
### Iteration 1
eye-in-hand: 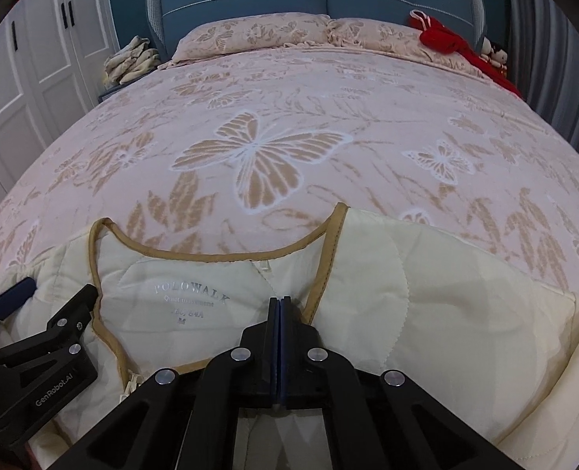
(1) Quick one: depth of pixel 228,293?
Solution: 114 millimeters.

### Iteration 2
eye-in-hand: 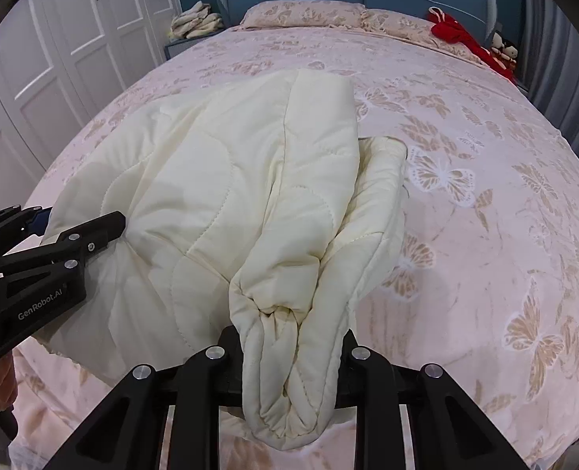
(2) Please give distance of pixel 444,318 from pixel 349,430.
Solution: 123 millimeters.
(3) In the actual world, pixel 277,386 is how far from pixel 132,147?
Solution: 184 millimeters.
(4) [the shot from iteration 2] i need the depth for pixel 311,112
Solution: 144 millimeters.
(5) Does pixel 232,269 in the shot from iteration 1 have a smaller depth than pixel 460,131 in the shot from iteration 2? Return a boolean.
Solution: True
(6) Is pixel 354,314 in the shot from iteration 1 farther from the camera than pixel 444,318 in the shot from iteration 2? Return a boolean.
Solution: False
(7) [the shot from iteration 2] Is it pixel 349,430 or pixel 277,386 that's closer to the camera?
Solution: Pixel 277,386.
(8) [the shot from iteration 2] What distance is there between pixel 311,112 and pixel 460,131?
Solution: 372 millimeters.
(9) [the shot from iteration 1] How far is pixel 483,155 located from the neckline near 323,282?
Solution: 244 millimeters.
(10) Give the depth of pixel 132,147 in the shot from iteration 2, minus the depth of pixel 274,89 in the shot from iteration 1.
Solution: -165 millimeters.
